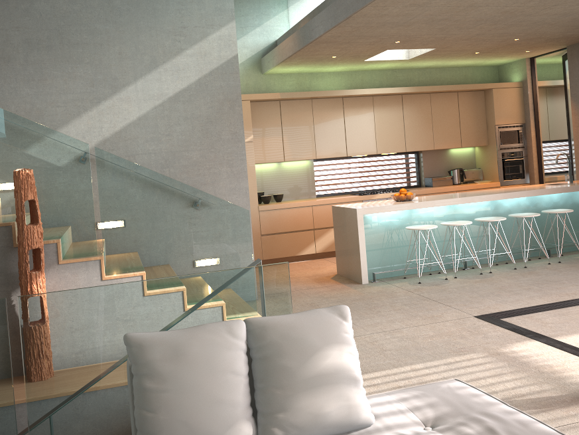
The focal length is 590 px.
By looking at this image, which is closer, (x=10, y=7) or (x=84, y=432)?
(x=84, y=432)

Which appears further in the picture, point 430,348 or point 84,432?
point 430,348

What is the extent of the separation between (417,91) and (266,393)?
25.6ft

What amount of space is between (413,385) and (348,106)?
6.08 m

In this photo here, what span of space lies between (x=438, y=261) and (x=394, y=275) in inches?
24.4

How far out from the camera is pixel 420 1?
18.2ft

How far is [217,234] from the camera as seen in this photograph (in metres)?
5.15

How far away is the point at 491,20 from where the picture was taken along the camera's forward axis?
6.67 meters

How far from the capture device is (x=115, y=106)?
608cm

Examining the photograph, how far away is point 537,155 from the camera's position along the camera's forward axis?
9970 millimetres

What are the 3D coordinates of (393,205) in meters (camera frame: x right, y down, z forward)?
(1.25, -0.15, 7.11)

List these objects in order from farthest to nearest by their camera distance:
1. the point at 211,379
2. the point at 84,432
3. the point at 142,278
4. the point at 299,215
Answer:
the point at 299,215
the point at 142,278
the point at 84,432
the point at 211,379

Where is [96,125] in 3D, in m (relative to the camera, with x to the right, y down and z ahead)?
(-2.02, -0.96, 6.04)

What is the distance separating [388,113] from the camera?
9503 millimetres

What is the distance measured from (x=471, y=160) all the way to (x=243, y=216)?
254 inches

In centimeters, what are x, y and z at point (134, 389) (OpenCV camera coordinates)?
(-59, 65, 229)

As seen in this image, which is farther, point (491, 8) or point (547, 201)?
point (547, 201)

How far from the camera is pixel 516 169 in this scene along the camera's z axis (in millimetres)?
10026

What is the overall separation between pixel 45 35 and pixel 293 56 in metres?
3.28

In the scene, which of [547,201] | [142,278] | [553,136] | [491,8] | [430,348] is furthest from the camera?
[553,136]

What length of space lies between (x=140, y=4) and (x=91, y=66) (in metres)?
0.86

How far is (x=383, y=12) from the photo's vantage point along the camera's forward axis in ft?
19.2

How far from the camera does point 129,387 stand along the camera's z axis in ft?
7.86
